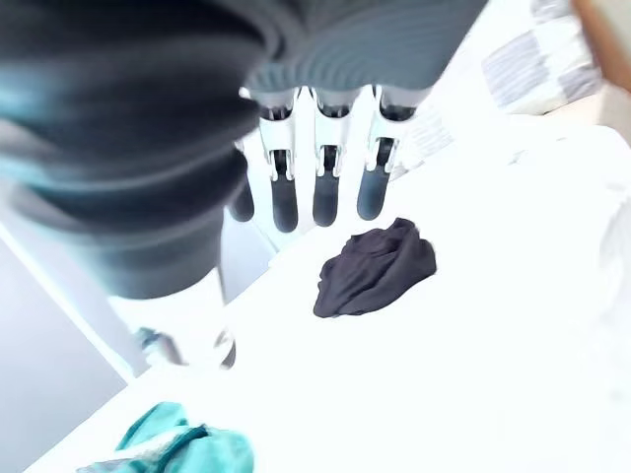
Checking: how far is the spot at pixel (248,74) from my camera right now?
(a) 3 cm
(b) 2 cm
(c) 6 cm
c
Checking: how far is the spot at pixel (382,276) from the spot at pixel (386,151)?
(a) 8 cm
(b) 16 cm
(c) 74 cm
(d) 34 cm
d
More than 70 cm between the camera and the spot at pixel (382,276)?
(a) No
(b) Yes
a
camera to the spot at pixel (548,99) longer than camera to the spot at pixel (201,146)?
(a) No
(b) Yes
b
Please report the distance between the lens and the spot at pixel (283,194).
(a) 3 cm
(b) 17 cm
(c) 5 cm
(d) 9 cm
b
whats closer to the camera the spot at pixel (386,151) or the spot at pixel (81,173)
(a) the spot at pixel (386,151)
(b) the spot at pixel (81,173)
b
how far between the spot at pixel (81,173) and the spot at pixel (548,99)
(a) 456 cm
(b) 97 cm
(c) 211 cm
b
